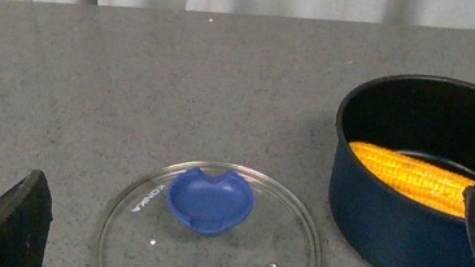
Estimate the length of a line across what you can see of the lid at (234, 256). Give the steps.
Real span ≈ 16.5 cm
Endpoints: (95, 248), (320, 262)
Apparent span = sqrt((320 - 95)^2 + (262 - 248)^2) = 225 px
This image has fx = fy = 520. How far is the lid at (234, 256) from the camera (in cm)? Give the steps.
Distance from the camera = focal length * real span / apparent span = 520 * 16.5 / 225 = 38.1 cm
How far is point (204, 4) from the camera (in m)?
0.747
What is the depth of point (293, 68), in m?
0.621
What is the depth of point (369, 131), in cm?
45.9
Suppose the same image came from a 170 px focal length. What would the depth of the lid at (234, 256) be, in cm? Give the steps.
Distance from the camera = focal length * real span / apparent span = 170 * 16.5 / 225 = 12.5 cm
